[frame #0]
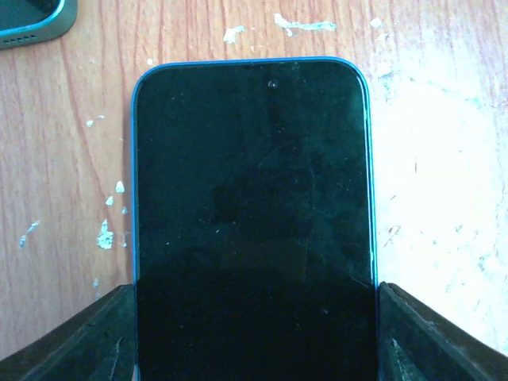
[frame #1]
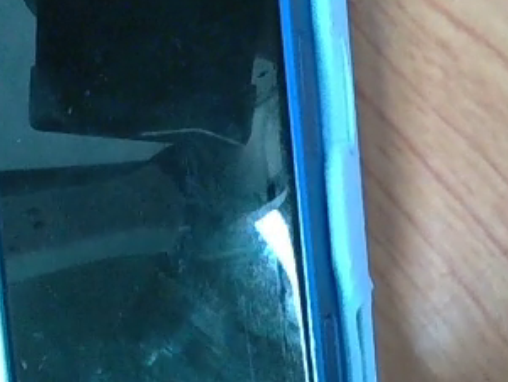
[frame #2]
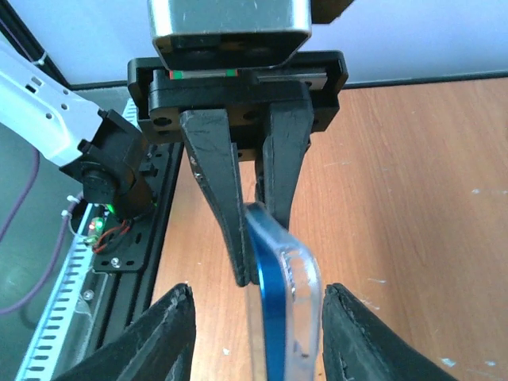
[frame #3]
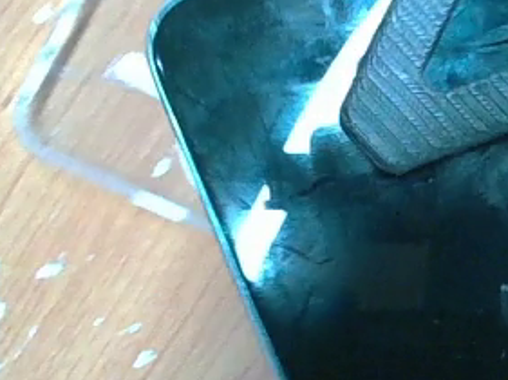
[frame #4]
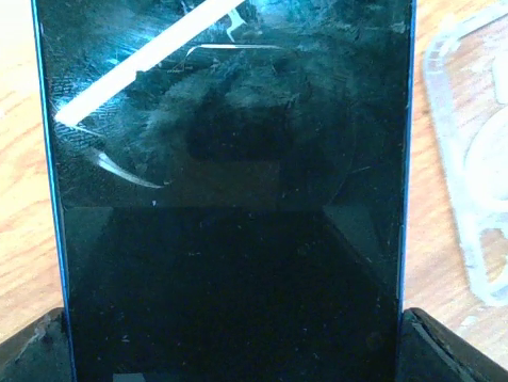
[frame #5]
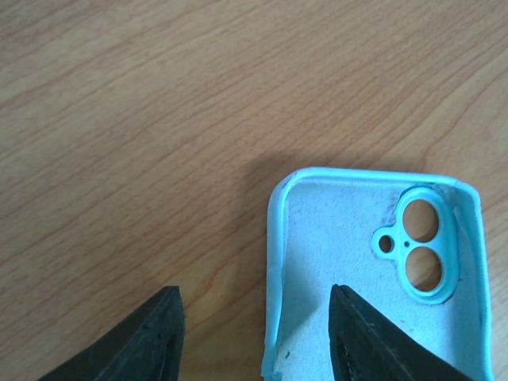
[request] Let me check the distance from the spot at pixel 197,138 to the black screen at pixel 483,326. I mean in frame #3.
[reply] 6.1cm
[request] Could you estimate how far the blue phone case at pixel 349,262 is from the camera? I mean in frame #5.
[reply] 10.6cm
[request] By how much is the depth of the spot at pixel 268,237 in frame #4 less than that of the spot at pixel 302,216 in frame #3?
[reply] 3.9cm
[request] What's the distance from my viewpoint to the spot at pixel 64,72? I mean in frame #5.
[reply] 9.9cm
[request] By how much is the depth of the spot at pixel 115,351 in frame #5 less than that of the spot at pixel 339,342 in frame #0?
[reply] 3.3cm
